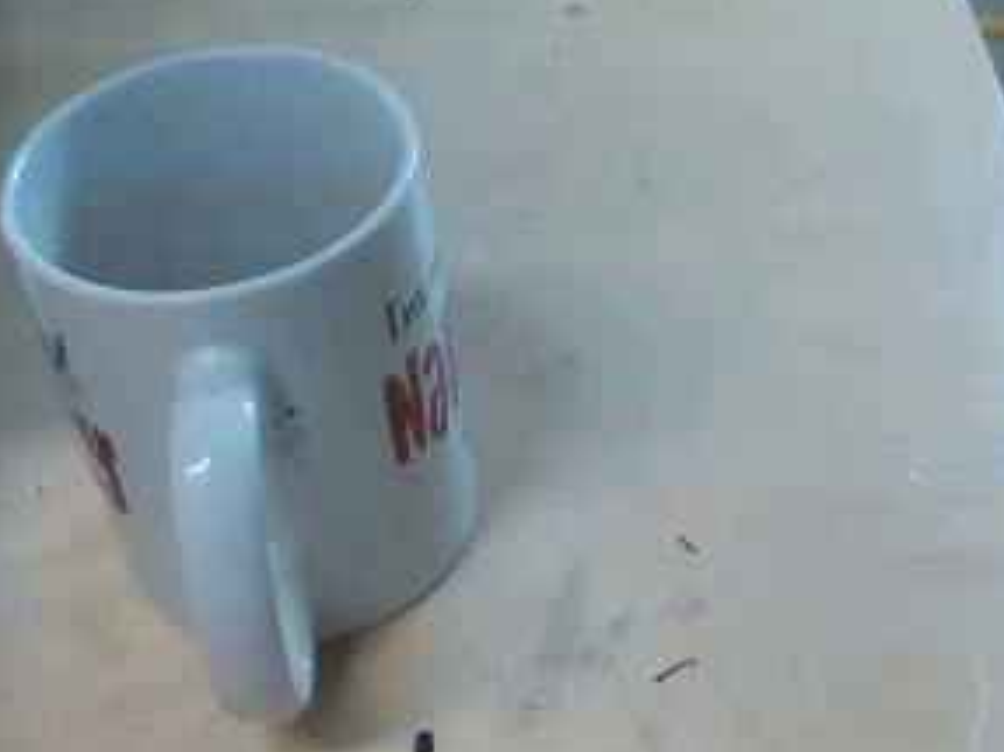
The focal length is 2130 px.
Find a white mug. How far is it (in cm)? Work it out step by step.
Location: (215, 215)
Endpoints: (166, 60), (370, 619)
Span in the image = √((370 − 166)² + (619 − 60)²) = 595 px
Real span ≈ 12.1 cm
Depth = focal length × real span / span in the image = 2130 × 12.1 / 595 = 43.3 cm
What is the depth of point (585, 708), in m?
0.44
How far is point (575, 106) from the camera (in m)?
0.58
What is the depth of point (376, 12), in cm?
61.9
